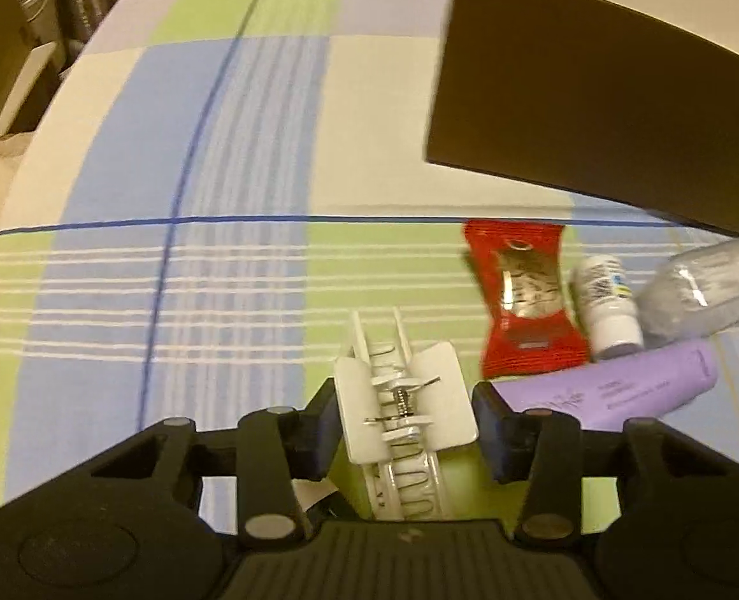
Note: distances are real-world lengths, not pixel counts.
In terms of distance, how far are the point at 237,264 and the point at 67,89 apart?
0.227 metres

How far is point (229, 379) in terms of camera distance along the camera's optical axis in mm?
199

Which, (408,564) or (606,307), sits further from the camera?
(606,307)

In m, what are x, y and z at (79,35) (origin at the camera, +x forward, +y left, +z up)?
(1.151, 0.966, 0.831)

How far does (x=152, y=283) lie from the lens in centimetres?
21.8

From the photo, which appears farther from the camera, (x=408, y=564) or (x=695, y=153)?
(x=695, y=153)

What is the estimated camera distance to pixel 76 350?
0.660ft

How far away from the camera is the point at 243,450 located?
8.5 centimetres

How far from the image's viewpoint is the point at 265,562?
0.056 m

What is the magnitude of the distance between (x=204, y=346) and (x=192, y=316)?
0.64 inches

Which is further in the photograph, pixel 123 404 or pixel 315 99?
pixel 315 99

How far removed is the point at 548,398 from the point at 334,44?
0.277 m

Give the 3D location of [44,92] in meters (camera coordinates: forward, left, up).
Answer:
(0.905, 0.836, 0.504)

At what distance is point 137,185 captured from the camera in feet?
0.797

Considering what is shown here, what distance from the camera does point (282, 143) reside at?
26.0 centimetres

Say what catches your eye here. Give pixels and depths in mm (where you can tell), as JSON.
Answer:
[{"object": "small white bottle", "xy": [603, 307], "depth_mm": 195}, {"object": "purple tube", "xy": [610, 386], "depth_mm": 176}, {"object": "clear plastic case", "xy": [713, 285]}, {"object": "red snack packet", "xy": [524, 297], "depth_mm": 198}]

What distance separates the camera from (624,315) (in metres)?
0.191

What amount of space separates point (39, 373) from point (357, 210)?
187 millimetres
